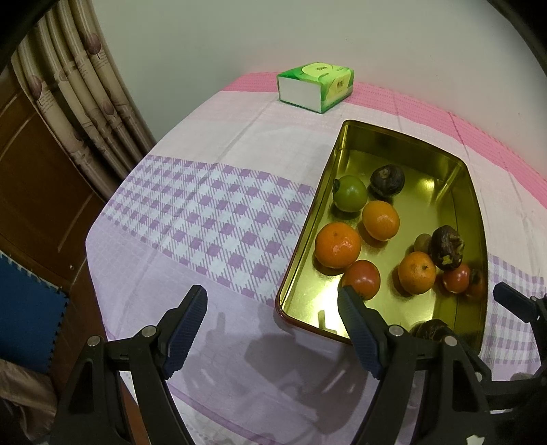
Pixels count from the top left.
Operator: If I'm looking through this camera, how far away is the desk at [212, 144] in cm?
Robot: ~30.4 cm.
Operator: is the surface at [317, 88] more distant from the lens than the surface at [376, 223]
Write 1 for yes and 0 for no.
Robot: 1
Operator: Estimate depth: the surface at [419, 87]. Measure in cm.
Robot: ~32.1 cm.
Operator: Depth reading at the surface at [286, 61] in cm?
Robot: ~42.5 cm.
Operator: Depth check: is the surface at [279, 200] in front of the surface at [185, 68] from the camera's point of view? Write 1 for yes and 0 for no.
Robot: 1
